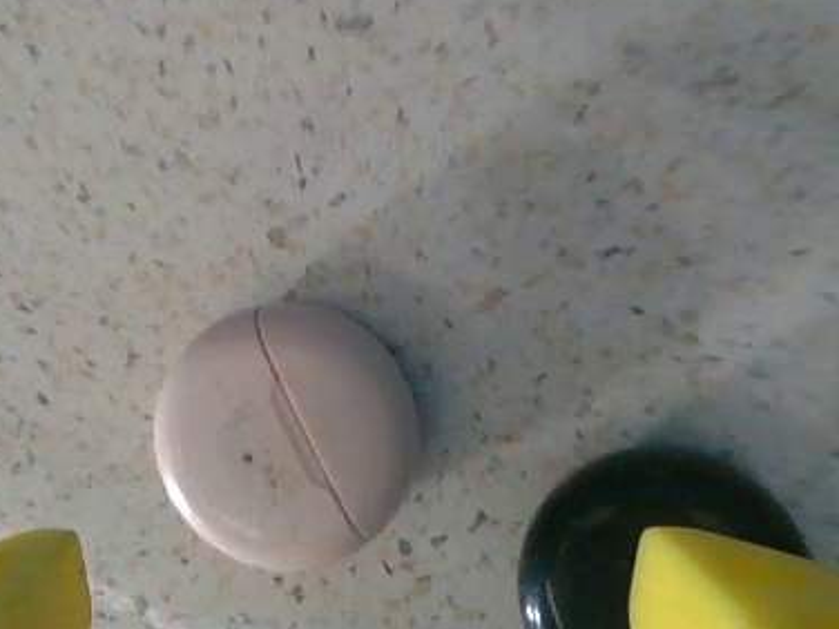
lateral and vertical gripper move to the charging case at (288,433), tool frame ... left by 1.1 centimeters, down by 2.5 centimeters
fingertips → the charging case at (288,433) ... 6.1 centimeters
